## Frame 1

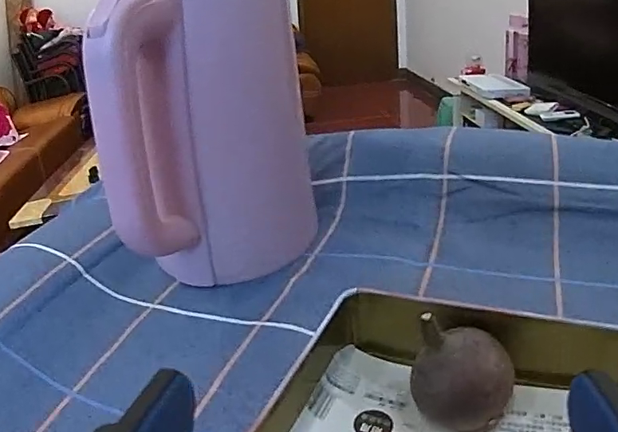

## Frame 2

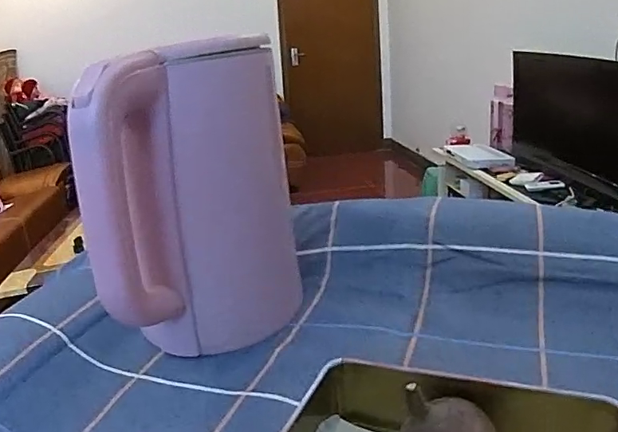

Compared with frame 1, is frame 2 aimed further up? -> yes
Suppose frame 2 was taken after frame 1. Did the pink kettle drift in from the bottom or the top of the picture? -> the top
